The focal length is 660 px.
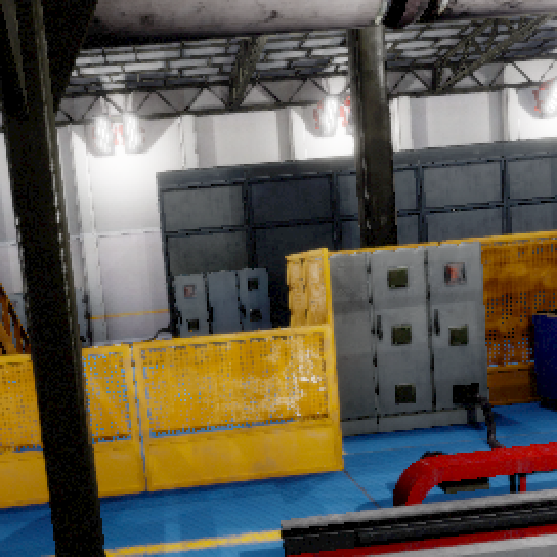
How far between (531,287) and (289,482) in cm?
468

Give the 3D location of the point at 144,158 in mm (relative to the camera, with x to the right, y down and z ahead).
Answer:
(-5029, -4279, 24210)

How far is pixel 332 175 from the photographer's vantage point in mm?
15481

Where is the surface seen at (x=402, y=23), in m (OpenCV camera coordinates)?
(0.58, -1.22, 3.47)

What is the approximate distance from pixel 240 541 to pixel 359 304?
372 cm

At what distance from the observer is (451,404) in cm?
818

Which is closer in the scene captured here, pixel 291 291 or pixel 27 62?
pixel 27 62

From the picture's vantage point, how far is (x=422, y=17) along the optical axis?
355 centimetres

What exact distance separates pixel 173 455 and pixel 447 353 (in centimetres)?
367

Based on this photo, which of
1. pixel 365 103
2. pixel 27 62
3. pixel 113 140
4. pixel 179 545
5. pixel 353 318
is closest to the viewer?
pixel 27 62

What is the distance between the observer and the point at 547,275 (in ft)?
30.3

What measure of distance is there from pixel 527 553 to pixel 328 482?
2.71 metres

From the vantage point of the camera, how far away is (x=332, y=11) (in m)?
3.32

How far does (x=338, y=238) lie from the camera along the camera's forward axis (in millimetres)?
15496

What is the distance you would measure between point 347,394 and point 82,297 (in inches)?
680

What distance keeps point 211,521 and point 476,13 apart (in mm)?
4136

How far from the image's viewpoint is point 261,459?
6508 millimetres

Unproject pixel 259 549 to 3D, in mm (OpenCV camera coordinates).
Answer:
(-157, 2055, 4756)

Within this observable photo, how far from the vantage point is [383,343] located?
8.03 metres

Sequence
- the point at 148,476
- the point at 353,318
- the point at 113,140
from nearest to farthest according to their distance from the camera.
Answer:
1. the point at 148,476
2. the point at 353,318
3. the point at 113,140

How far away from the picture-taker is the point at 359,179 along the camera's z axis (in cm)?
991

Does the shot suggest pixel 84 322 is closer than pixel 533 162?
No

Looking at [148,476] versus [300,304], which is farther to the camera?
[300,304]
